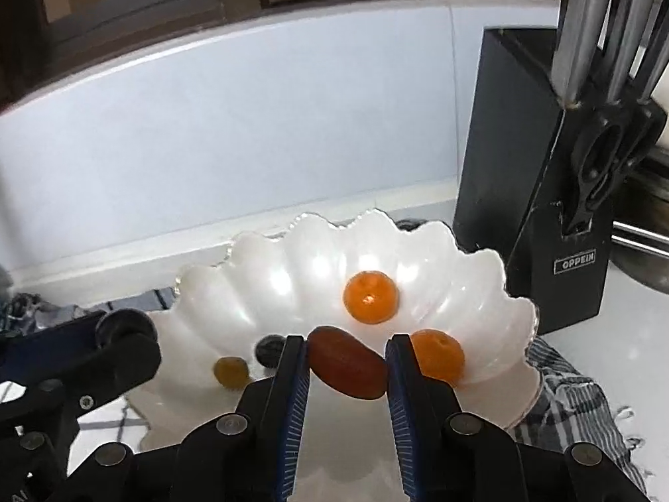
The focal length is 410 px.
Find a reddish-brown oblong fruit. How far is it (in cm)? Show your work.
Pixel: (339, 359)
Opposite edges: (330, 386), (361, 343)
Size in pixels = √((361 − 330)² + (386 − 343)²) = 53 px
Real size ≈ 1.6 cm
Distance from the camera = focal length × real size / size in pixels = 410 × 1.6 / 53 = 12.4 cm
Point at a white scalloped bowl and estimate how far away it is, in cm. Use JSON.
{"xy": [283, 284], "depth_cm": 37.0}
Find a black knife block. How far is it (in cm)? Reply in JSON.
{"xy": [519, 183], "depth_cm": 26.2}
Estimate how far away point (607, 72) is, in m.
0.188
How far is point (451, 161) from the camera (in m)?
0.430
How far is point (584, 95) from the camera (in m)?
0.195
